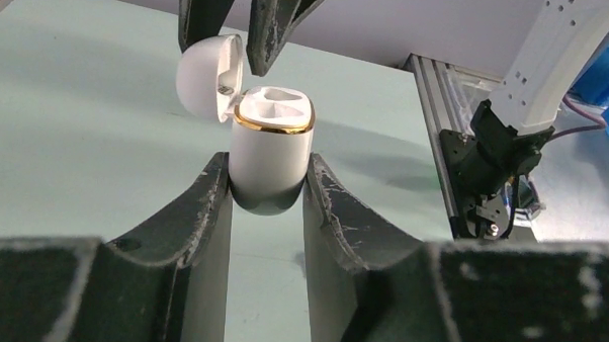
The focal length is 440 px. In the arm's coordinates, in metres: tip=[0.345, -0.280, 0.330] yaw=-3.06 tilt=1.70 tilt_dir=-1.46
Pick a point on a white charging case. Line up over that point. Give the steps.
White charging case: pixel (271, 111)
Spot straight below the gripper: (271, 162)
Offset right in the picture ≈ -0.006 m
Offset up in the picture ≈ -0.012 m (measured parallel to the ground, though from here the point appears above the landing spot)
Picture right, in the arm's axes = (cos(yaw), sin(yaw)) = (cos(-3.06), sin(-3.06)) = (-0.997, -0.082)
Picture up, in the arm's axes = (-sin(yaw), cos(yaw)) = (0.082, -0.997)
Move = offset right × picture right + offset up × picture up = -0.006 × (-0.997, -0.082) + (-0.012) × (0.082, -0.997) = (0.005, 0.012) m
Goal = tip + move = (0.345, -0.280) + (0.005, 0.012) = (0.350, -0.268) m
Length of the move = √(0.005² + 0.012²) = 0.013 m
Already lined up (within 0.02 m)? 0.013 < 0.02, so yes
